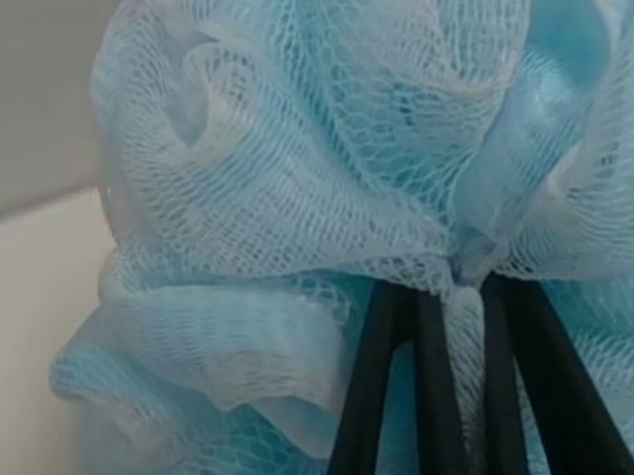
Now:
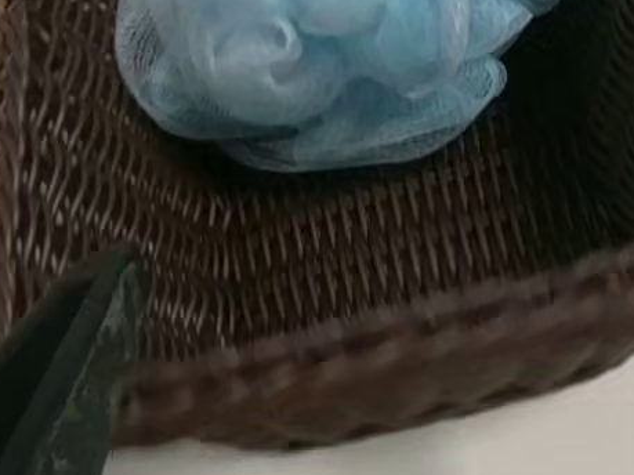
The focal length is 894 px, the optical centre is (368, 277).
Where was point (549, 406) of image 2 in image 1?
out of view
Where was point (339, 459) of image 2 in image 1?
out of view
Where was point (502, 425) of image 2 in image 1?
out of view
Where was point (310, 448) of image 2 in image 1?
out of view
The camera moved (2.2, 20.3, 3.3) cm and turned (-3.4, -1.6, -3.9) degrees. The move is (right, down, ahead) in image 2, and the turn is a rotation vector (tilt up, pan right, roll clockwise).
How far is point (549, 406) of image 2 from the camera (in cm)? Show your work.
Match in image 1: out of view, so can't triangulate
Depth by eye ≈ 27.3 cm
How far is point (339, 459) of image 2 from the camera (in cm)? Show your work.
Match in image 1: out of view, so can't triangulate
Depth by eye ≈ 28.0 cm
